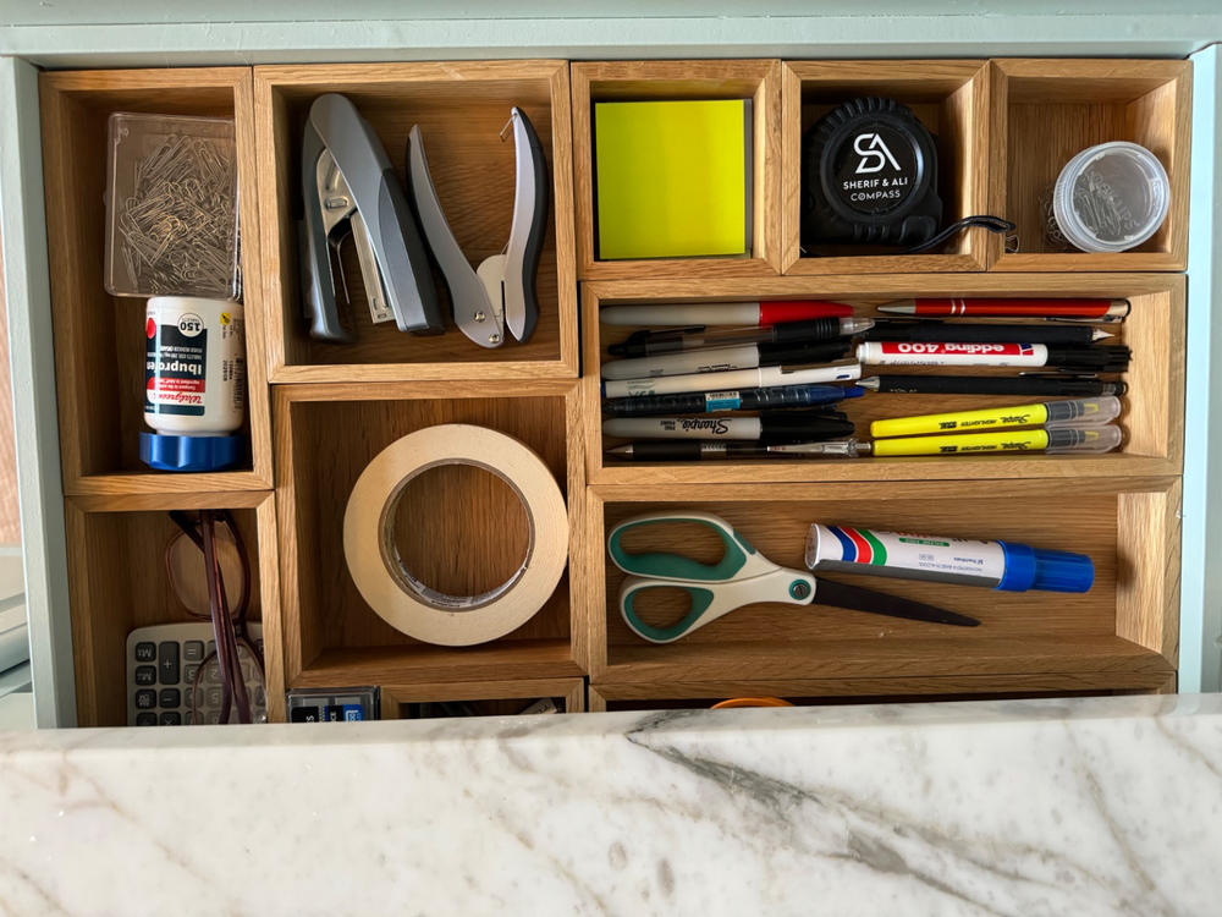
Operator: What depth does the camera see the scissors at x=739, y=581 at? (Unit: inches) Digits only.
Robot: 21.3
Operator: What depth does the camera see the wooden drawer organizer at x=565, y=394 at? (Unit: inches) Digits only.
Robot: 19.7
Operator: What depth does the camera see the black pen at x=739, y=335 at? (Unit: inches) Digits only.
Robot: 21.2
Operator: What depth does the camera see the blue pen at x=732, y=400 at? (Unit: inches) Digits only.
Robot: 20.8
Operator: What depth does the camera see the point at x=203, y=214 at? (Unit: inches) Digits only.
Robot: 20.1
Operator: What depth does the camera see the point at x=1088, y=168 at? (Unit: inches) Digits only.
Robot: 20.0
